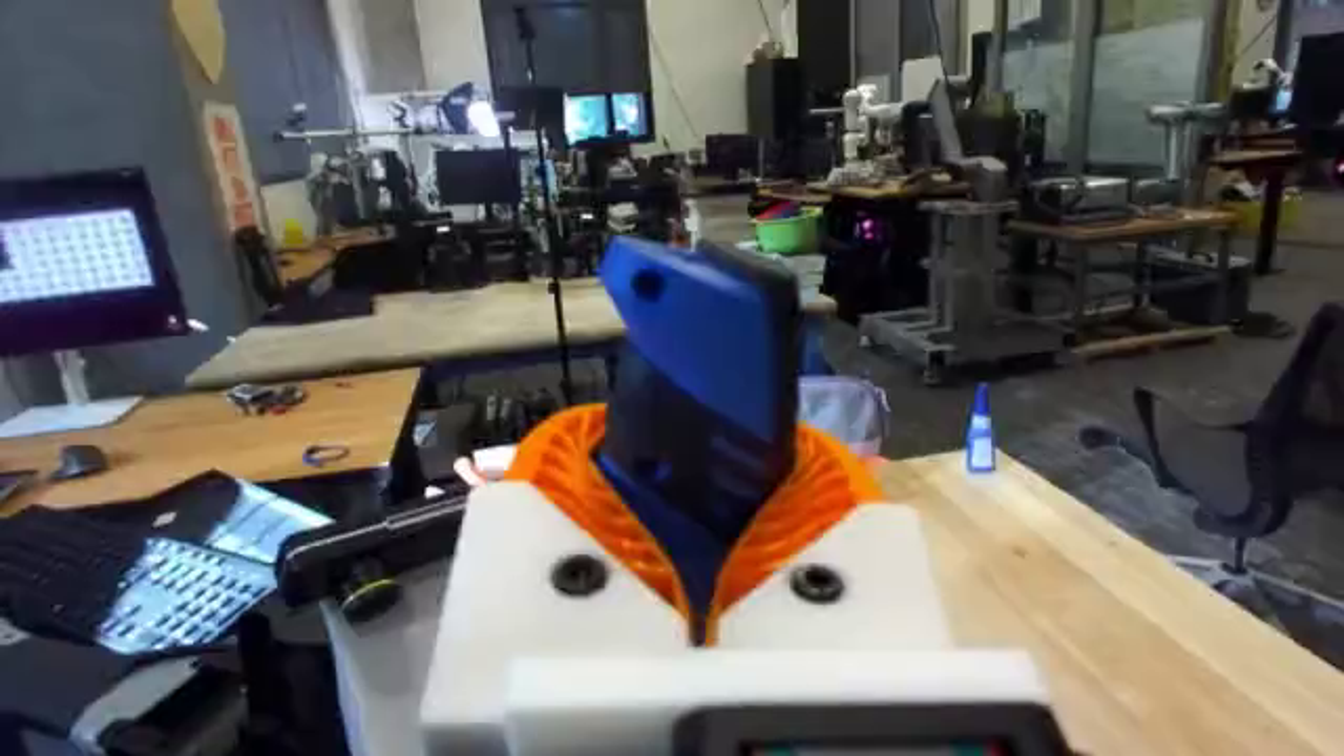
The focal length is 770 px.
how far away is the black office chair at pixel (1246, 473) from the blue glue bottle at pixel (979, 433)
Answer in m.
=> 0.967m
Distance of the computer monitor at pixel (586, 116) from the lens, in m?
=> 5.840m
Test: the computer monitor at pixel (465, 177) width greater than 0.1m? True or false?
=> True
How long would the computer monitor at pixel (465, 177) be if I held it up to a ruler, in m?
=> 0.413m
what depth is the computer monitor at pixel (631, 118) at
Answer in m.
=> 5.936m
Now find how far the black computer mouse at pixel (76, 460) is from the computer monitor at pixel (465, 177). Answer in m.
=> 2.848m
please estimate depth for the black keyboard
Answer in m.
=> 0.780m
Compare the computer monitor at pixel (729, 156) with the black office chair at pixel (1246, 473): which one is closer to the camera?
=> The black office chair
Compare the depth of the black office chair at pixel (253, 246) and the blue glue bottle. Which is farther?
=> The black office chair
